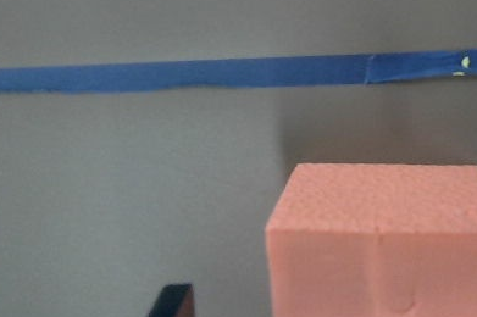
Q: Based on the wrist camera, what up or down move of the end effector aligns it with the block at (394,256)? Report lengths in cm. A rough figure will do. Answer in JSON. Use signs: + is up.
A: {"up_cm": 2}
